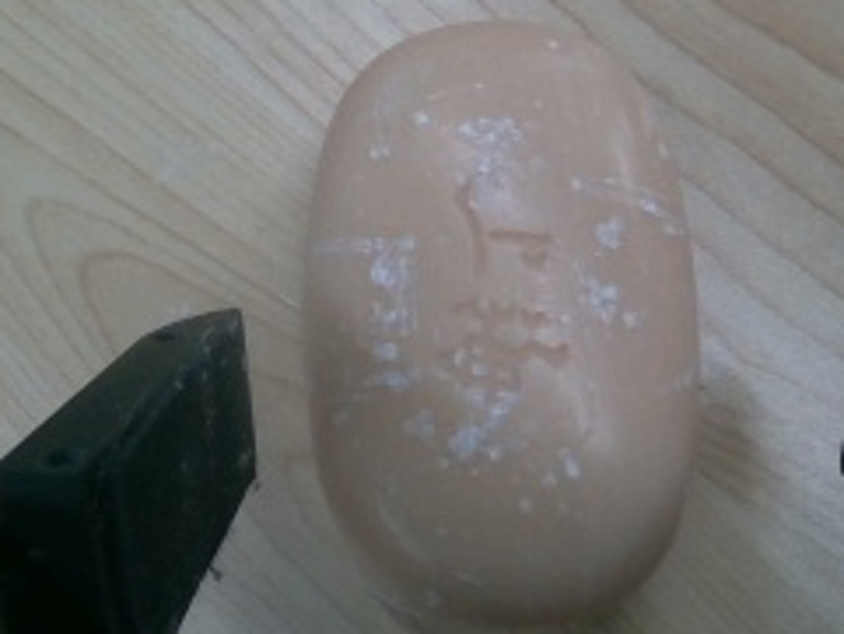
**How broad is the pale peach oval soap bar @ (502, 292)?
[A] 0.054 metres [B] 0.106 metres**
[A] 0.054 metres

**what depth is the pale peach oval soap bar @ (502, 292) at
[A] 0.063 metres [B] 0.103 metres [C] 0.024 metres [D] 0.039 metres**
[B] 0.103 metres

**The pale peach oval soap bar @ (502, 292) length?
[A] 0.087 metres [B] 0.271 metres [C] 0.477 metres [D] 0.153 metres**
[A] 0.087 metres

